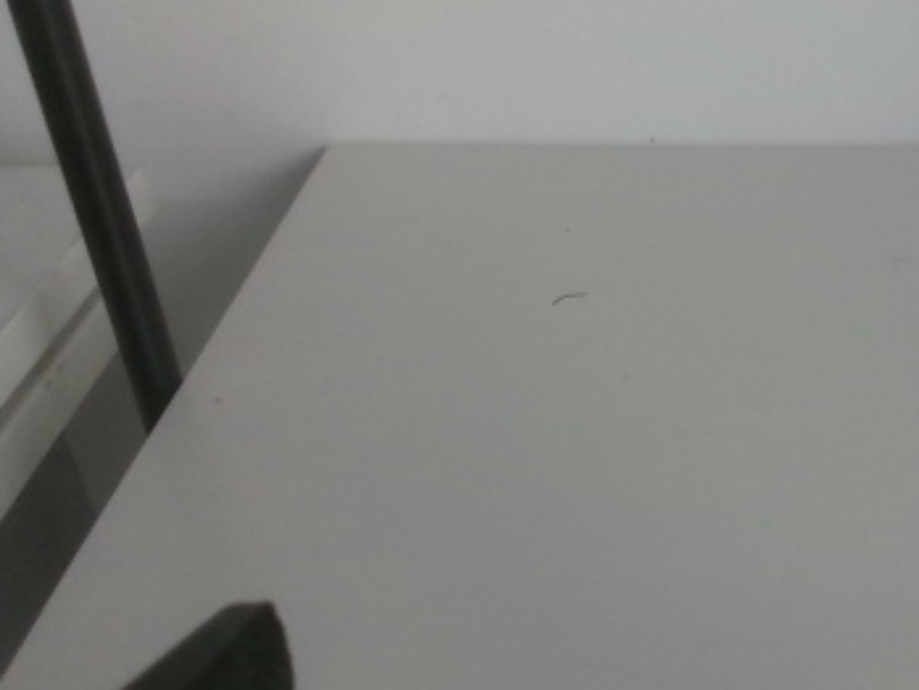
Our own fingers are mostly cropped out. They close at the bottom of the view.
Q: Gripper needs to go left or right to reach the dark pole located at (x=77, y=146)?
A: left
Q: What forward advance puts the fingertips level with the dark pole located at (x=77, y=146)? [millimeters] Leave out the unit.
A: 315
